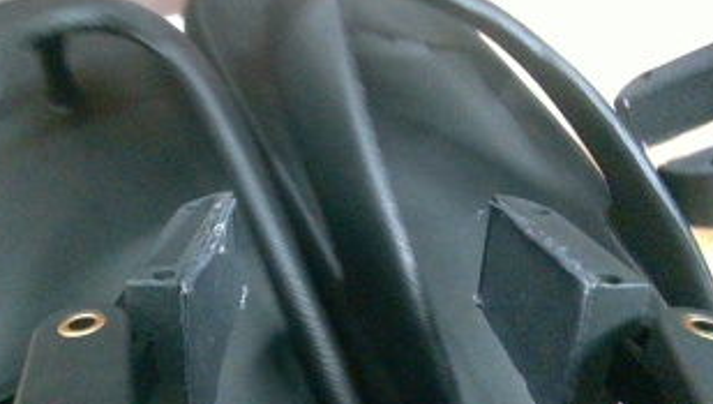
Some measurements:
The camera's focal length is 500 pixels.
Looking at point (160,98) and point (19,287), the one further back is point (160,98).
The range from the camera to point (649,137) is 0.179 metres.
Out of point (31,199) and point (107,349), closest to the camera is point (107,349).
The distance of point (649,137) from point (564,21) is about 0.121 metres.
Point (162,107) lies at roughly 0.161 metres from the camera.
